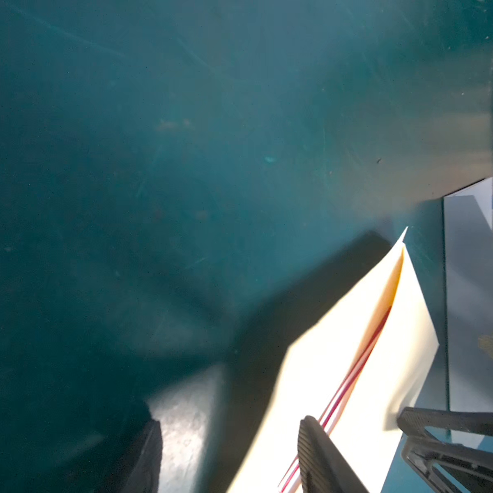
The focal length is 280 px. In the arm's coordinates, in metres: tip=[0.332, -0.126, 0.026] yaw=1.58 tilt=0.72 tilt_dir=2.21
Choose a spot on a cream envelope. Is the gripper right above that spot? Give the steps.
Cream envelope: at (411, 341)
Going straight down, the gripper lands at: (208, 399)
Gap right in the image ≈ 0.161 m
Gap up in the image ≈ -0.008 m (as if seen from straight overhead; perspective puts the point's pixel above the landing spot)
Image right, in the arm's axes = (cos(yaw), sin(yaw)) = (cos(1.58), sin(1.58)) = (-0.009, 1.000)
Image up, in the arm's axes = (-sin(yaw), cos(yaw)) = (-1.000, -0.009)
Move = gap right × image right + gap up × image up = 0.161 × (-0.009, 1.000) + (-0.008) × (-1.000, -0.009) = (0.007, 0.161) m
Goal = tip + move = (0.332, -0.126) + (0.007, 0.161) = (0.339, 0.035) m
Distance to move = √(0.007² + 0.161²) = 0.161 m
Lined up (within 0.02 m)? 0.161 ≥ 0.02, so no
